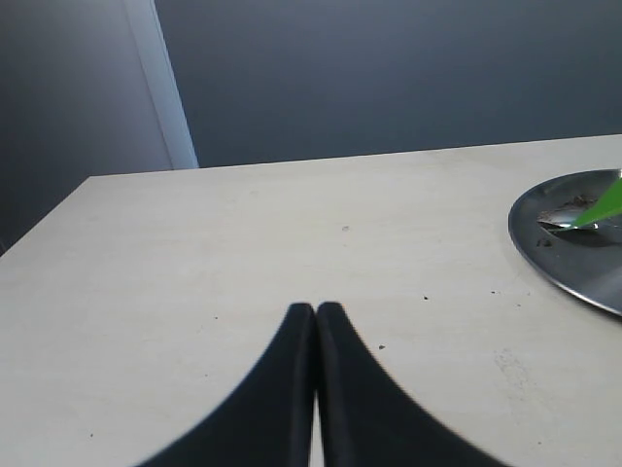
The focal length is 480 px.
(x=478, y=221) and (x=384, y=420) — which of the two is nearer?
(x=384, y=420)

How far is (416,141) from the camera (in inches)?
41.79

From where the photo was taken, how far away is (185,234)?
566mm

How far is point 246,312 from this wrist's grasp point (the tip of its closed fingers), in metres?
0.320

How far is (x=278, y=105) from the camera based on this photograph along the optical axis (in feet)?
3.325

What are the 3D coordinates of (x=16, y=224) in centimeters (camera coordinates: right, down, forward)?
(-65.9, 2.8, 108.6)

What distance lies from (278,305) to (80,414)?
173 millimetres

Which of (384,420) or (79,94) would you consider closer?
(384,420)

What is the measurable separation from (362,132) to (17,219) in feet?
2.632

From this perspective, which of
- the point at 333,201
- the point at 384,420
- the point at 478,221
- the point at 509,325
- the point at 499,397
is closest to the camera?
the point at 384,420

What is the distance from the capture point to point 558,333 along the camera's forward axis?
0.367 meters

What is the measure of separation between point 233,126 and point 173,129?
0.136 meters

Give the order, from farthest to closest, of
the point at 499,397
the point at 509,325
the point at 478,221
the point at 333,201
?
the point at 333,201 → the point at 478,221 → the point at 509,325 → the point at 499,397

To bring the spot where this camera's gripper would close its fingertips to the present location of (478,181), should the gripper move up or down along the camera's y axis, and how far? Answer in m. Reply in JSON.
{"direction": "up", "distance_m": 0.070}

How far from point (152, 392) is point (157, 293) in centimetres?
12.6

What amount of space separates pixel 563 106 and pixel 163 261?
0.875 metres

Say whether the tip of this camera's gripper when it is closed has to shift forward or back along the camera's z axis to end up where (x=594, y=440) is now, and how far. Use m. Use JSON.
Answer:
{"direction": "forward", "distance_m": 0.171}

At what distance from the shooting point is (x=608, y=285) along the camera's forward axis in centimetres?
39.8

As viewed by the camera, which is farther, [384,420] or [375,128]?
[375,128]

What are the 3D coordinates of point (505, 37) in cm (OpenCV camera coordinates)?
(37.6, -33.3, 92.4)

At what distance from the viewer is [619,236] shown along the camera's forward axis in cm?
45.4

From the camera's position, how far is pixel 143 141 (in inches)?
42.12

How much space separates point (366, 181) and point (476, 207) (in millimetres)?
148

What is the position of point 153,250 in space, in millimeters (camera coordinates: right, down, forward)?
(-177, 44, 544)

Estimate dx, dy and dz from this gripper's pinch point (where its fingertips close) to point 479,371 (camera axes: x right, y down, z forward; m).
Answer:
(0.120, 0.082, 0.225)

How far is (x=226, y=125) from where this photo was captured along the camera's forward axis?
104.2cm

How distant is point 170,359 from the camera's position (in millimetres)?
390
